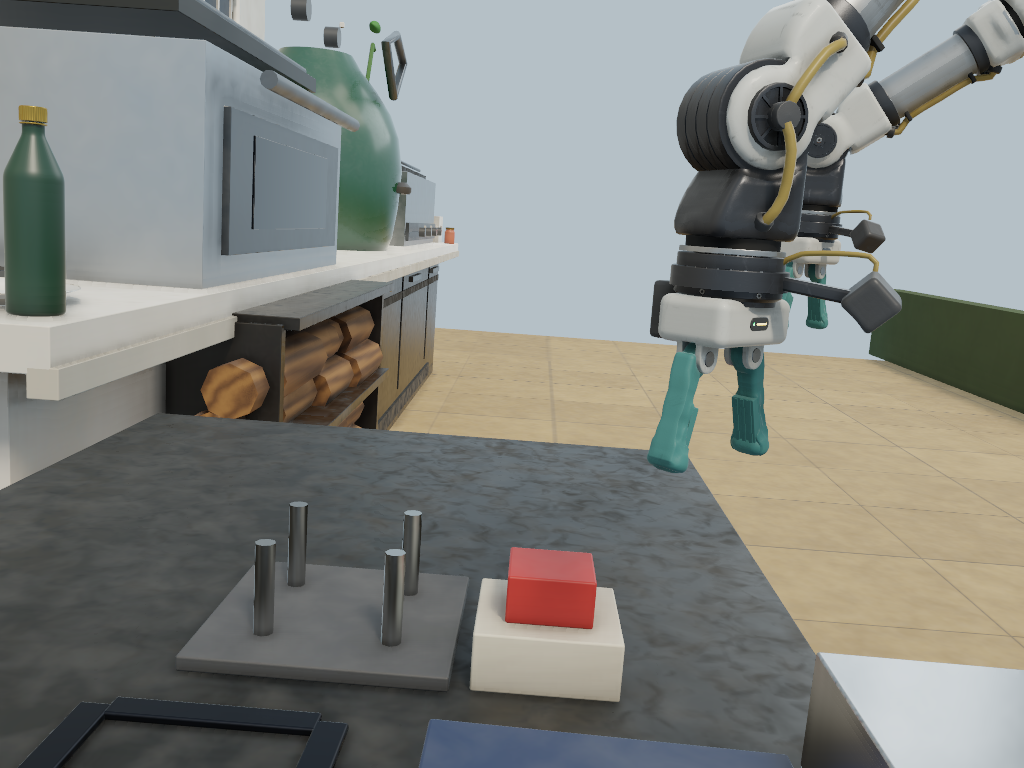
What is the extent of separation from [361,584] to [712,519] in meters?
0.490

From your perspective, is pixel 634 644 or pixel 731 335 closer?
pixel 731 335

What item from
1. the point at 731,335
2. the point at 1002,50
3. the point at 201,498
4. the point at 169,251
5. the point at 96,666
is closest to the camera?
the point at 731,335

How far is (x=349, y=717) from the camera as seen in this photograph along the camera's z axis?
25.05 inches

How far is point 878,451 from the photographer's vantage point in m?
5.115

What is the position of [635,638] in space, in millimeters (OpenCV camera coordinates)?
(105, 215, 792)

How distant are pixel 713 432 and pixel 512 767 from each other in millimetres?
4960

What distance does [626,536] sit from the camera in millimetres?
1057

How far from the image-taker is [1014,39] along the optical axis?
36.62 inches

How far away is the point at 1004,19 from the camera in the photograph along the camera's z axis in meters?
0.928

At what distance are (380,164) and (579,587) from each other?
354.1cm

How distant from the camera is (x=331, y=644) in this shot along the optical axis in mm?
715

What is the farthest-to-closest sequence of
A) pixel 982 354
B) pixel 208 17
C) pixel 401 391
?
pixel 982 354 > pixel 401 391 > pixel 208 17

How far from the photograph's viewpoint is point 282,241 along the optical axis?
7.163 feet

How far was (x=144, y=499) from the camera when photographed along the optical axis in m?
1.067

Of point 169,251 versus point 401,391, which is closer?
point 169,251

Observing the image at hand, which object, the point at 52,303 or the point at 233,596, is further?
the point at 52,303

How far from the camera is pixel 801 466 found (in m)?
4.640

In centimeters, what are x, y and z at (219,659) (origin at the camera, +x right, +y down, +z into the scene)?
(-21.3, 20.0, 68.0)

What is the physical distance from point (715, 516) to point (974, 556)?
273.6 centimetres

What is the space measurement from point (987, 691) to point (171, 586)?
0.649m

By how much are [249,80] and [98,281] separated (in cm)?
51.7

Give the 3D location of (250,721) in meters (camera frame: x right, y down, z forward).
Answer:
(-0.171, 0.220, 0.611)
